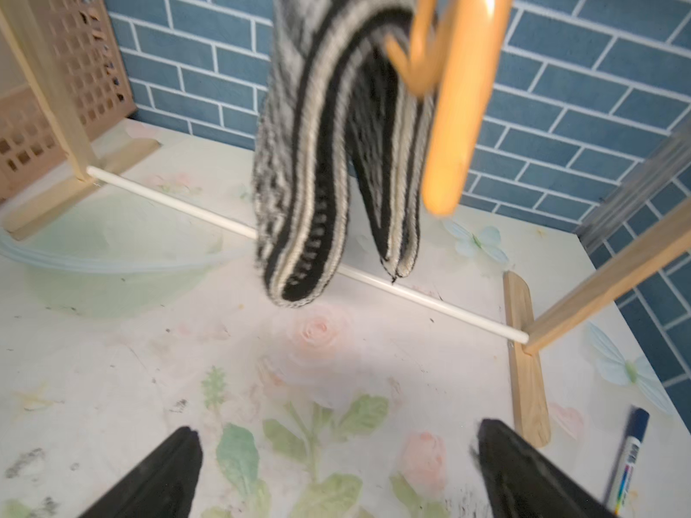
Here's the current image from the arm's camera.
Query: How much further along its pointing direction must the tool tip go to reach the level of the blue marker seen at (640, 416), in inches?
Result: Around 6.5 in to go.
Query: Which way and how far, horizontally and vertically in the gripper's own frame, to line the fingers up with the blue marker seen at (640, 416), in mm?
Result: You'd move 348 mm right and 198 mm down.
